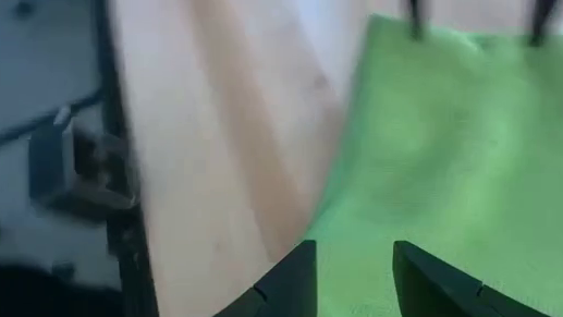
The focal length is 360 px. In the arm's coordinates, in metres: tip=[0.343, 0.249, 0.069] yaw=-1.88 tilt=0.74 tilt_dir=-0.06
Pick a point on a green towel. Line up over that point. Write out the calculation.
Green towel: pixel (488, 170)
Spot straight below the gripper: (383, 280)
Gap right in the picture ~ 0.056 m
Gap up in the picture ~ 0.055 m
Picture right, in the arm's axes = (cos(yaw), sin(yaw)) = (cos(-1.88), sin(-1.88)) = (-0.304, -0.953)
Picture up, in the arm's axes = (-sin(yaw), cos(yaw)) = (0.953, -0.304)
Move = gap right * picture right + gap up * picture up = 0.056 * (-0.304, -0.953) + 0.055 * (0.953, -0.304) = (0.035, -0.070) m
New position = tip + move = (0.343, 0.249) + (0.035, -0.070) = (0.378, 0.179) m
Length of the move = sqrt(0.035**2 + (-0.070)**2) = 0.078 m
Lined up to begin with (within 0.02 m)? 0.078 >= 0.02, so no
